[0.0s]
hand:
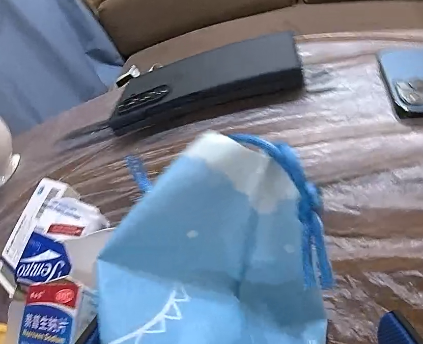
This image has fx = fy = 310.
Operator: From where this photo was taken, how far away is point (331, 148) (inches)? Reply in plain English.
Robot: Depth: 6.5 inches.
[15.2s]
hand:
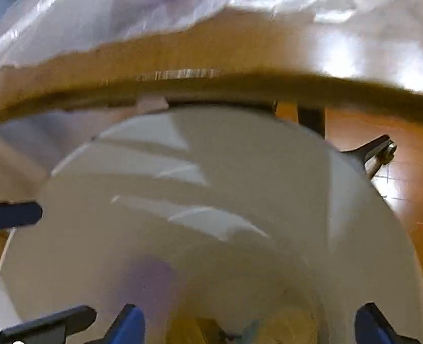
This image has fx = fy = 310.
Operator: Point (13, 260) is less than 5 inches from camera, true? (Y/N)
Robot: N.
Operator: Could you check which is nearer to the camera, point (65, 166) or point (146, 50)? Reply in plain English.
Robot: Point (146, 50) is nearer the lens.
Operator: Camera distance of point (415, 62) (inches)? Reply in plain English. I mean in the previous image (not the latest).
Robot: 6.9 inches or so.
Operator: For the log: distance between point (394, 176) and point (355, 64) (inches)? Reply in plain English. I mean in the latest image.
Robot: Roughly 38.1 inches in a straight line.
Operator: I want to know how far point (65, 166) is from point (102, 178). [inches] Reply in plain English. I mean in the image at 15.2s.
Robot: 1.2 inches or so.
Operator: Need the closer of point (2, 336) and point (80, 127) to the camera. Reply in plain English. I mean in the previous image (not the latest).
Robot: Point (2, 336) is closer to the camera.
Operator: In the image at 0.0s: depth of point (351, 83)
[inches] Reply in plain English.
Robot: The camera is 7.6 inches from point (351, 83).
